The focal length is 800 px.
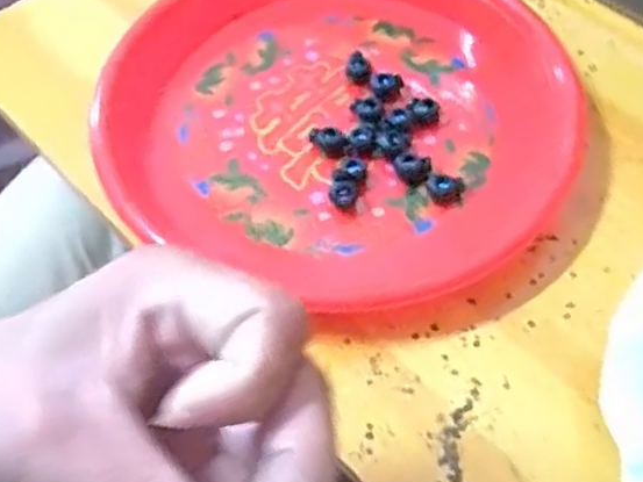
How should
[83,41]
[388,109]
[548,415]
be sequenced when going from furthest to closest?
[83,41], [388,109], [548,415]

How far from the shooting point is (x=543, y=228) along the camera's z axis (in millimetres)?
412

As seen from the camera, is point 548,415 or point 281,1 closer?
point 548,415

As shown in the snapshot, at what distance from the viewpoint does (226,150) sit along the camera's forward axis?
0.439 meters

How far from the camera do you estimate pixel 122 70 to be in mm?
460

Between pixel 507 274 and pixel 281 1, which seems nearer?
pixel 507 274

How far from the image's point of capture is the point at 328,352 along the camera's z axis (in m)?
0.376

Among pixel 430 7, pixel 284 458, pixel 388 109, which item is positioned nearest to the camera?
pixel 284 458

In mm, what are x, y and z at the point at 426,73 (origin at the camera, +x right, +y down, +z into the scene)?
(62, -99, 475)

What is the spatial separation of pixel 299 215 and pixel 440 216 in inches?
2.87

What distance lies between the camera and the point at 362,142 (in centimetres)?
43.0

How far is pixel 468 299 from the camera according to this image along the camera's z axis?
39.3 centimetres

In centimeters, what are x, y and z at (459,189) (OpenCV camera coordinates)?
(7.1, -2.6, 41.3)

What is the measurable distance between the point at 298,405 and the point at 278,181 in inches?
9.29

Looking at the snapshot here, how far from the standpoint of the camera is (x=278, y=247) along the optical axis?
16.01 inches

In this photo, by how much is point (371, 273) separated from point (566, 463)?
12.5 centimetres

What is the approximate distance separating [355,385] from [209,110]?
18.4 cm

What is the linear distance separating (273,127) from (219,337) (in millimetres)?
266

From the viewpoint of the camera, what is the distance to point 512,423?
35.7 cm

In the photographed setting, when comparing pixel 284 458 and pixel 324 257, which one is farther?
pixel 324 257

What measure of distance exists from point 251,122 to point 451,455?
215mm

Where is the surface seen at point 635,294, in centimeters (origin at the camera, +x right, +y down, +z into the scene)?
(14.3, 2.4, 36.8)

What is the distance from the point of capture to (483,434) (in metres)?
0.355
